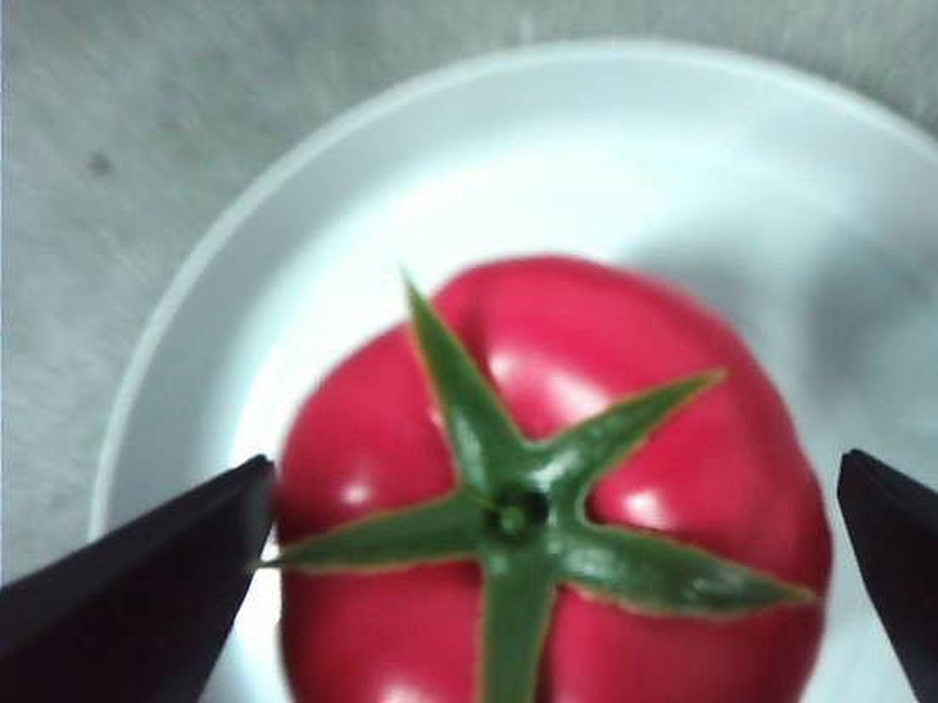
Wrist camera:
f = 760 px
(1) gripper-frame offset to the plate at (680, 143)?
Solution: right 0.9 inches / up 1.8 inches / forward 1.8 inches
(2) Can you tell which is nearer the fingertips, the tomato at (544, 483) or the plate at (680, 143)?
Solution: the tomato
